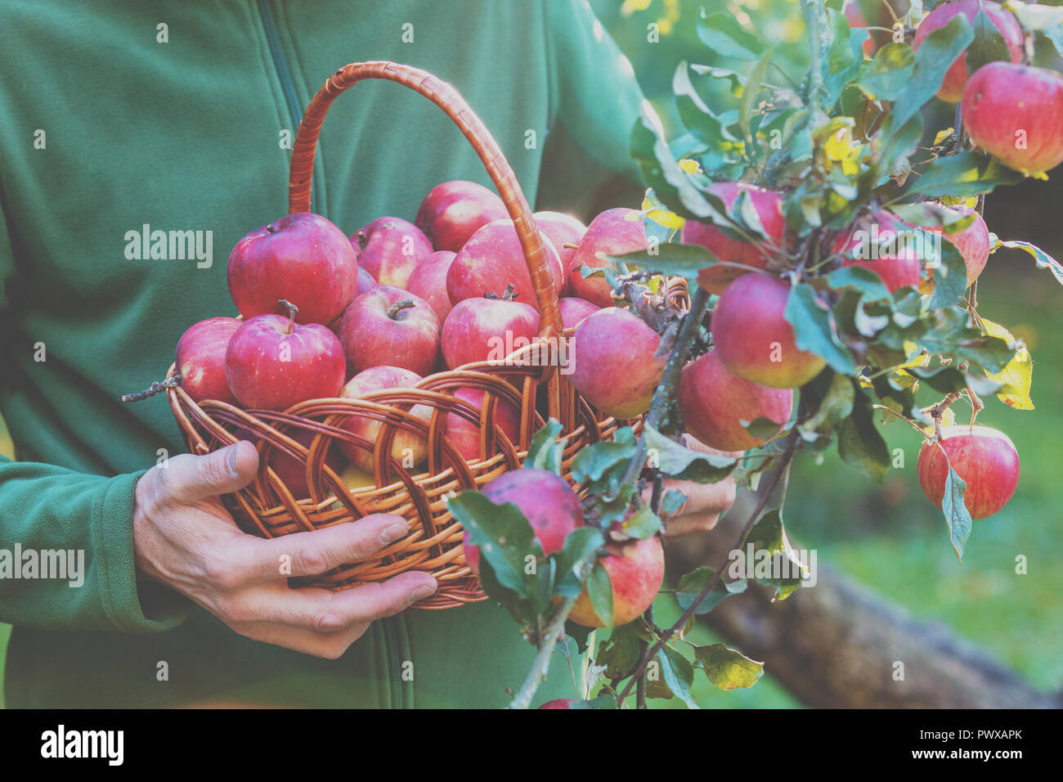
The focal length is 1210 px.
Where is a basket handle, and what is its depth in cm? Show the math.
Pixel: (468, 131)
Endpoints: (325, 84), (560, 310)
Apparent span = √((560 - 325)² + (310 - 84)²) = 326 px
Real span ≈ 19.5 cm
Depth = focal length · real span / apparent span = 1210 · 19.5 / 326 = 72.4 cm
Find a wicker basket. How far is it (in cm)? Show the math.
Pixel: (396, 406)
Endpoints: (358, 581), (468, 109)
Apparent span = √((468 - 358)² + (581 - 109)²) = 485 px
Real span ≈ 29.4 cm
Depth = focal length · real span / apparent span = 1210 · 29.4 / 485 = 73.3 cm
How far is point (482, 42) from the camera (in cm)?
107.3
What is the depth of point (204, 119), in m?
0.913
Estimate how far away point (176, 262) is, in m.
0.905
